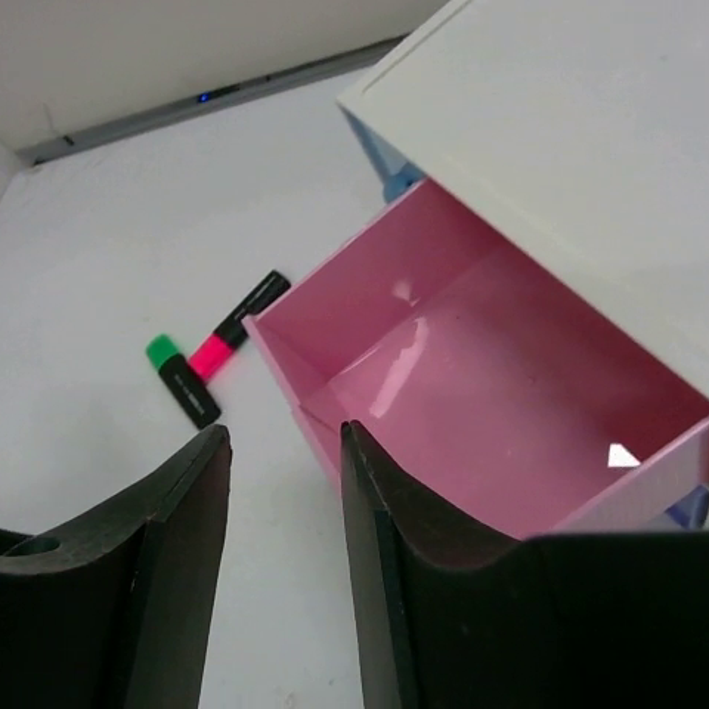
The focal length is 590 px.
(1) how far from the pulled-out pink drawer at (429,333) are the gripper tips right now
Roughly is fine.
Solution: 0.16 meters
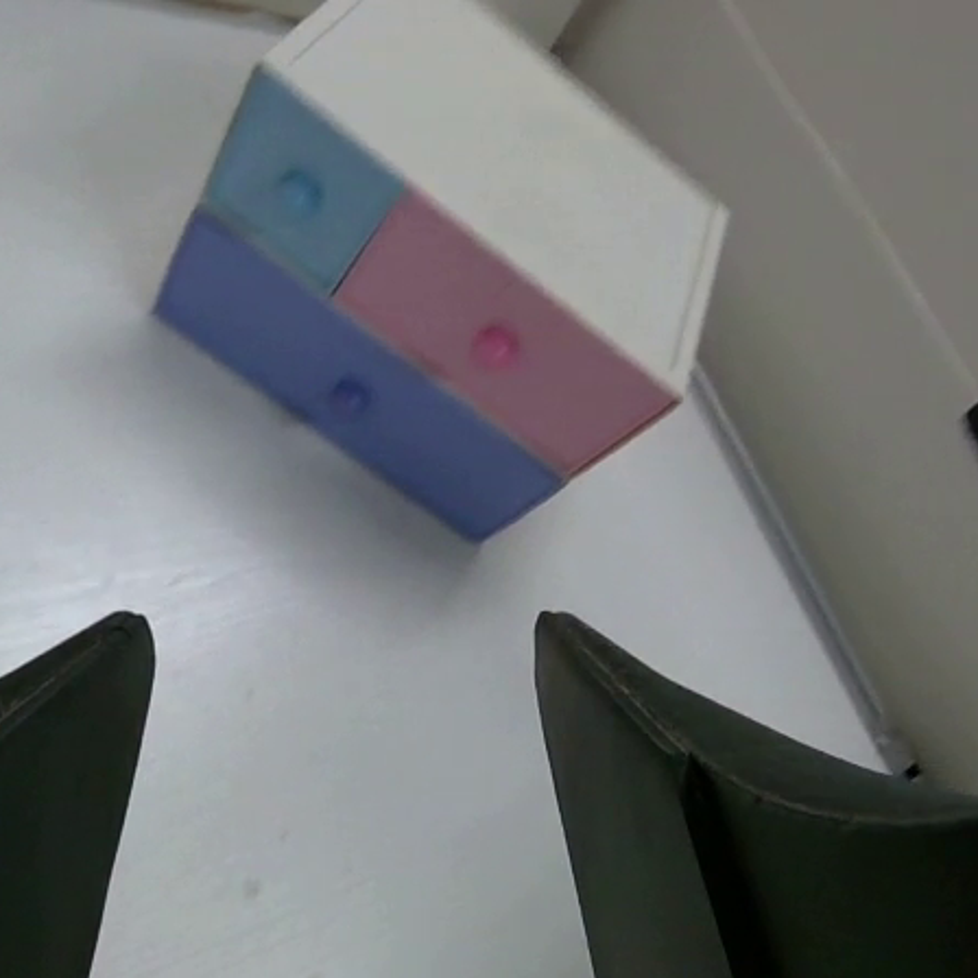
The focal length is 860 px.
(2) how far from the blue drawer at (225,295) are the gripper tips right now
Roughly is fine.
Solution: 0.31 meters
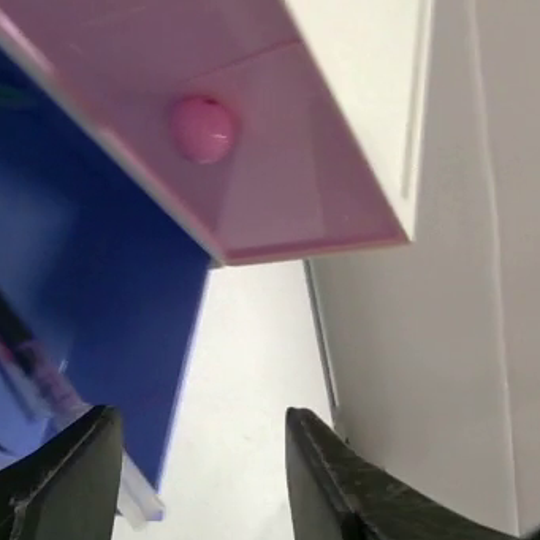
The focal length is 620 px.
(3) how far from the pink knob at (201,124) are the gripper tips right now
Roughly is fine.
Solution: 0.09 meters
